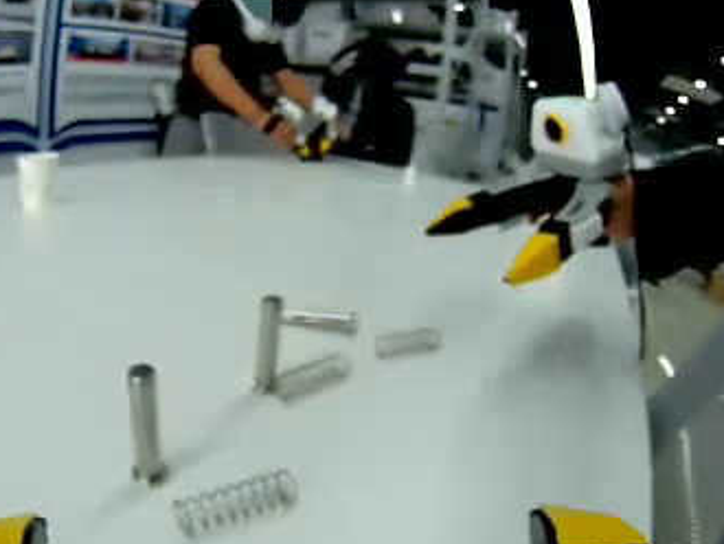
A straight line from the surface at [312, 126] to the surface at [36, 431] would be 1.35m long.
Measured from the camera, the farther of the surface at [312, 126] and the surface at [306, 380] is the surface at [312, 126].
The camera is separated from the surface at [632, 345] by 0.44m.
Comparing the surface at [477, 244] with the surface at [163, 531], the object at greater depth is the surface at [477, 244].
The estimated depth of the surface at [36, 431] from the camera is 0.18m.
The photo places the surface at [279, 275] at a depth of 0.45m.
